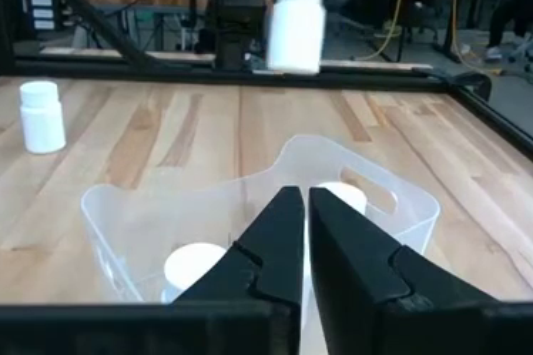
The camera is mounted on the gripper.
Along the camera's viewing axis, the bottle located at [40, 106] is 0.48 meters out.
